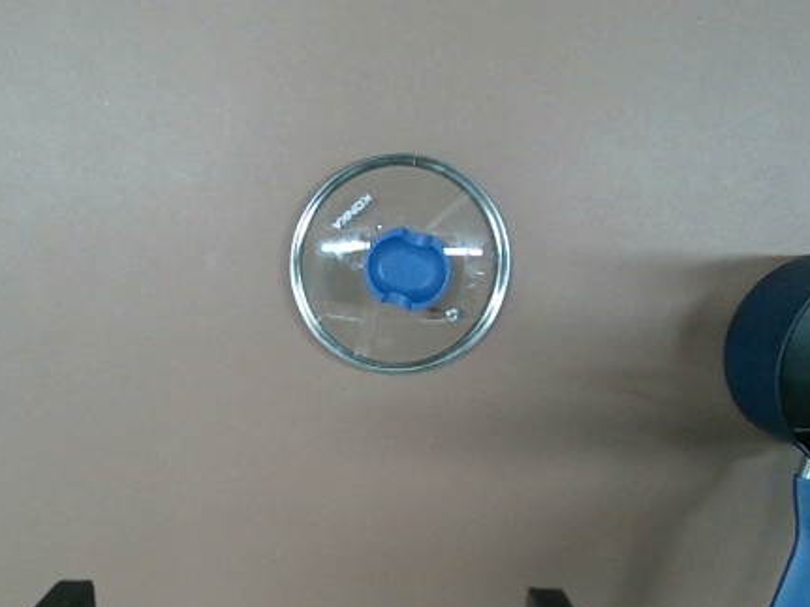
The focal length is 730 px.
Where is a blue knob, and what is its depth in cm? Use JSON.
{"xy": [406, 267], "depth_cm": 52.7}
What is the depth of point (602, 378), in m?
0.606
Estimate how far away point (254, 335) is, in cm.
58.2
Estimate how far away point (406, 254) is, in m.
0.526
